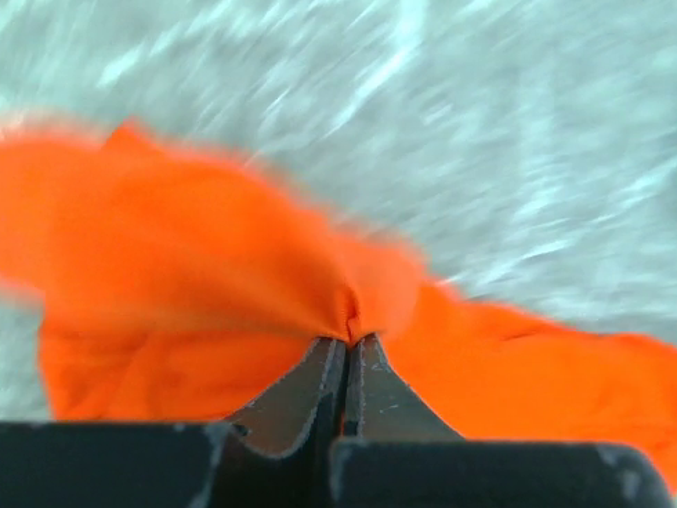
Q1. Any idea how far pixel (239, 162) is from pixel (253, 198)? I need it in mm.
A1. 37 mm

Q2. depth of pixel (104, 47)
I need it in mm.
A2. 270 mm

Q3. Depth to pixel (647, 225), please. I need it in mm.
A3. 459 mm

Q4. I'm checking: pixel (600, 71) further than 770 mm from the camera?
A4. no

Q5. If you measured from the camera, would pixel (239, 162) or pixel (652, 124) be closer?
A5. pixel (239, 162)

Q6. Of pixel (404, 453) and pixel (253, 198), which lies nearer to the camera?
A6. pixel (404, 453)

